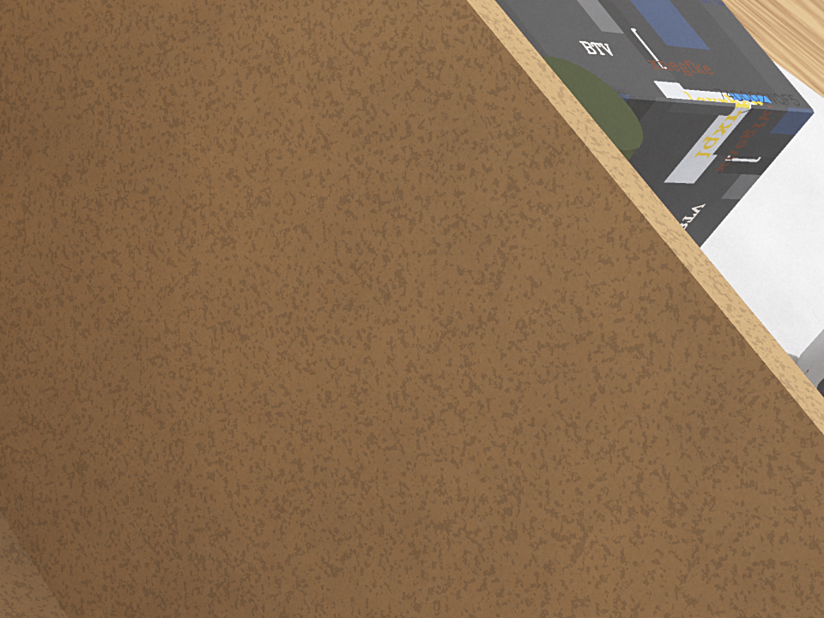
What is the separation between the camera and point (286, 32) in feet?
1.659

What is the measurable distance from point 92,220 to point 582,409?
13.0cm

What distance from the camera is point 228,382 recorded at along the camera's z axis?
1.708ft

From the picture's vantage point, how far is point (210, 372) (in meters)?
0.524

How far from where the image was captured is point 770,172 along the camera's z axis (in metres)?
0.938

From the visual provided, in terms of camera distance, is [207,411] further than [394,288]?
Yes

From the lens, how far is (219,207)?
1.705 feet

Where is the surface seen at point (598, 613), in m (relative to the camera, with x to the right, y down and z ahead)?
(0.033, 0.054, 0.465)

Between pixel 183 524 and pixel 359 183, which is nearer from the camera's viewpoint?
pixel 359 183

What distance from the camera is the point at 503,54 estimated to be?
1.548 feet

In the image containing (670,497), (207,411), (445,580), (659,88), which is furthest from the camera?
(659,88)

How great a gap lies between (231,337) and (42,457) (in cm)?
6.3

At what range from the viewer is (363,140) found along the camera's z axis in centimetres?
49.4

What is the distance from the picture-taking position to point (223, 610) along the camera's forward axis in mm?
525

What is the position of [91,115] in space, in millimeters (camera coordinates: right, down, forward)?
(-67, -40, 542)

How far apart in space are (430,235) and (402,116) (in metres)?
0.023

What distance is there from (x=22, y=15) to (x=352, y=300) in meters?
0.109

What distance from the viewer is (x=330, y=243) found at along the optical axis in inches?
19.74

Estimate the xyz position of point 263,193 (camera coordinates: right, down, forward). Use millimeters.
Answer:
(-29, -23, 512)

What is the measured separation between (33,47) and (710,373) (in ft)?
0.594

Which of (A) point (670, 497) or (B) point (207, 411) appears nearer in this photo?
(A) point (670, 497)

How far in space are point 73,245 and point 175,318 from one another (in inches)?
1.31

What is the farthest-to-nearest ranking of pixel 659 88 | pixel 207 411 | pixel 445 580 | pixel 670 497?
pixel 659 88 > pixel 207 411 > pixel 445 580 > pixel 670 497
